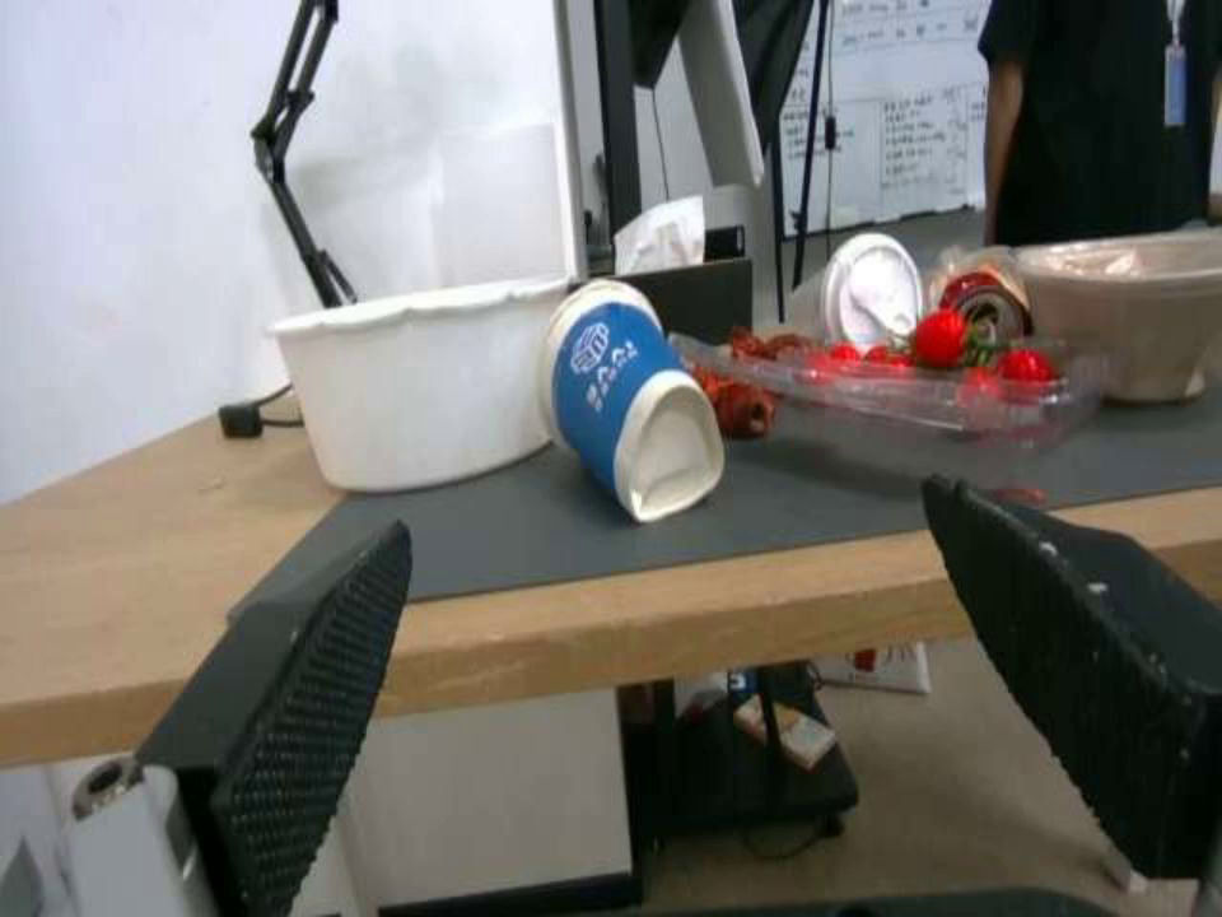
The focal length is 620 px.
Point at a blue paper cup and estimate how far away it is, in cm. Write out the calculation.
Position in the image: (621, 403)
Edge pixels: (562, 305), (684, 508)
Span in pixels = sqrt((684 - 562)^2 + (508 - 305)^2) = 237 px
Real span ≈ 12.3 cm
Depth = focal length * real span / span in pixels = 620 * 12.3 / 237 = 32.2 cm
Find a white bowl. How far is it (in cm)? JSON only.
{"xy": [1139, 297], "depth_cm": 33.1}
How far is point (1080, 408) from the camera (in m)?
0.317
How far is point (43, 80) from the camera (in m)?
0.776
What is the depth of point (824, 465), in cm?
35.0
